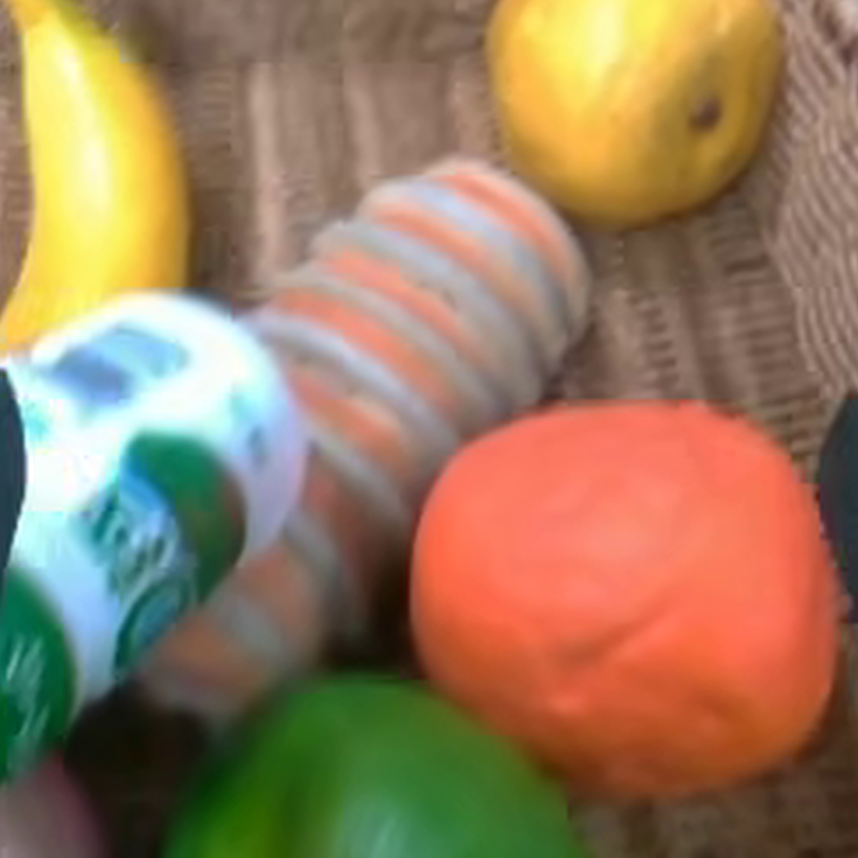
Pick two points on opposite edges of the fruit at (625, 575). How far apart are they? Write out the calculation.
Physical size ~ 6.7 cm
Edge pixels: (625, 404), (625, 793)
Apparent size = 793 - 404 = 389 px
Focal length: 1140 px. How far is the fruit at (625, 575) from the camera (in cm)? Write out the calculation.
Depth = focal length * physical size / apparent size = 1140 * 6.7 / 389 = 19.6 cm
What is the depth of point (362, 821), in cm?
17.1
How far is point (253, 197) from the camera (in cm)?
31.6
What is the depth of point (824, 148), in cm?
27.7
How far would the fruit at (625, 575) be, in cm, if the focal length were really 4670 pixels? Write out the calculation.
Depth = focal length * physical size / apparent size = 4670 * 6.7 / 389 = 80.4 cm
